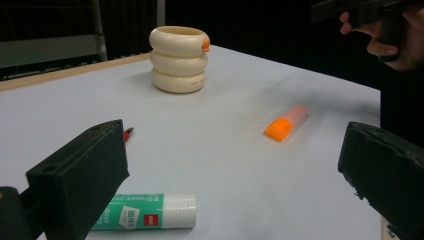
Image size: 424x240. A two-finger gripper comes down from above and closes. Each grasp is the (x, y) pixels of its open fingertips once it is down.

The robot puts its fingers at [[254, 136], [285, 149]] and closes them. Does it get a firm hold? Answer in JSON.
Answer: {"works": false, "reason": "misses"}

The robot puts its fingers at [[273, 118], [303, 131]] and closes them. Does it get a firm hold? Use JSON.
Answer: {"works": true}

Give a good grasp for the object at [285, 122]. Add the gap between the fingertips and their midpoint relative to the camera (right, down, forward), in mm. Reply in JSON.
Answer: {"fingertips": [[275, 116], [303, 129]], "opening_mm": 46, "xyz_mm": [118, 4, 333]}

